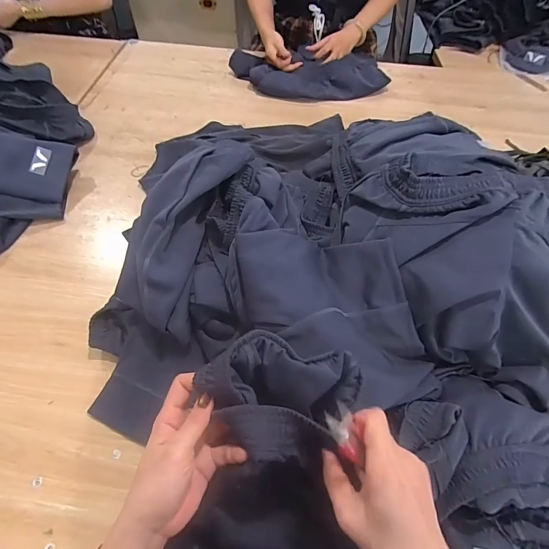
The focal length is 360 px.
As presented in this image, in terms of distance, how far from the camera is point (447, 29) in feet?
3.632

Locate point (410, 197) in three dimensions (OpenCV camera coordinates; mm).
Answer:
(169, -96, 454)

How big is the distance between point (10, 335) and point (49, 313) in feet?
0.194

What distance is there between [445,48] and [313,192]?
96.5cm

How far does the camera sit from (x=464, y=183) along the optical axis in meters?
0.446

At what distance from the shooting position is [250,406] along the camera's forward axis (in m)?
0.314

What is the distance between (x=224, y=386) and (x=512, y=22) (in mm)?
1341

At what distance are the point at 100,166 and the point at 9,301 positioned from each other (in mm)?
335

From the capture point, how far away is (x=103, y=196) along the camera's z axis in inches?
28.06

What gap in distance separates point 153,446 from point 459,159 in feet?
1.655

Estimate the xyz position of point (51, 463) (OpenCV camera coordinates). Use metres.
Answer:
(-0.278, 0.235, 0.454)

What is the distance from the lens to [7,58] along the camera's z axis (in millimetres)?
988

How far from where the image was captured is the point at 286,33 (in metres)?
1.077

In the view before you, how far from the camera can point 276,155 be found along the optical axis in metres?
0.742

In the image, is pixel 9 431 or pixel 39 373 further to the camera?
pixel 39 373

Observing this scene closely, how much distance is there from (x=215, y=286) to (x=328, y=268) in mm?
152

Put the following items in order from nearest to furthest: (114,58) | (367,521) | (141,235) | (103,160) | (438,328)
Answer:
1. (367,521)
2. (438,328)
3. (141,235)
4. (103,160)
5. (114,58)

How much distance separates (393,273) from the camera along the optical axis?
451 mm

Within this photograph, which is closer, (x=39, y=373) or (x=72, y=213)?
(x=39, y=373)

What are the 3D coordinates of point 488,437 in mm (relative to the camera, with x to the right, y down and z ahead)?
(226, 171, 384)

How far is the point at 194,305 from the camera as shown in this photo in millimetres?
487

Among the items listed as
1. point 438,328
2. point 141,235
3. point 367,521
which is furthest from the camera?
point 141,235

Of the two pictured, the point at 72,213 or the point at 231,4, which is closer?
the point at 72,213
